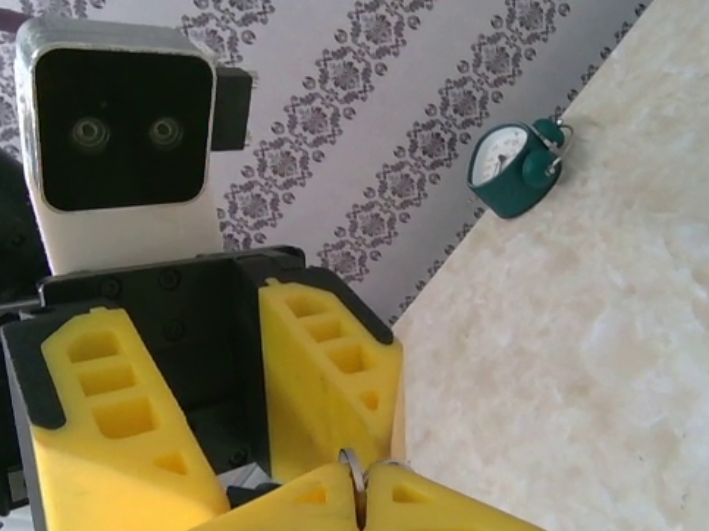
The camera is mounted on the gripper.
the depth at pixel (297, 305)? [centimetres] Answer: 15.6
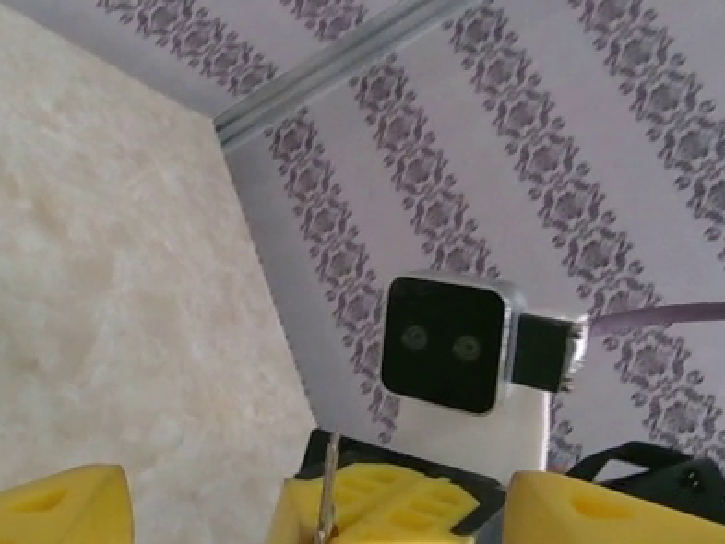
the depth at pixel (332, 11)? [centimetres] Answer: 84.4
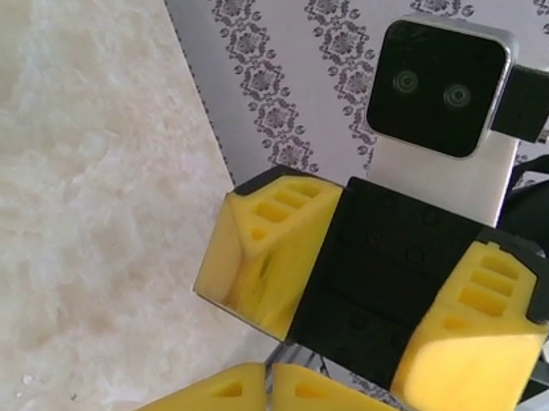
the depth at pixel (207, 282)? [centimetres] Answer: 14.6
